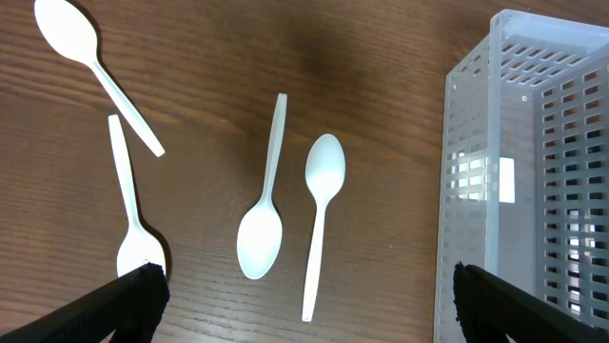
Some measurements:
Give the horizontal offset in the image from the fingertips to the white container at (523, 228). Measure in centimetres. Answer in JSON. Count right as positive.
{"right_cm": 21.8}
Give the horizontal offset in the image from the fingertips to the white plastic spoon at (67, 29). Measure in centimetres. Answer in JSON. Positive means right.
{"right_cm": -21.5}
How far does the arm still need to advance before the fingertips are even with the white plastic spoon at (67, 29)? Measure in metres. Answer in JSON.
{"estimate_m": 0.232}
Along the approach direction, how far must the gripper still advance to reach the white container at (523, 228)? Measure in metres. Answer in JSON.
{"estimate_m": 0.182}
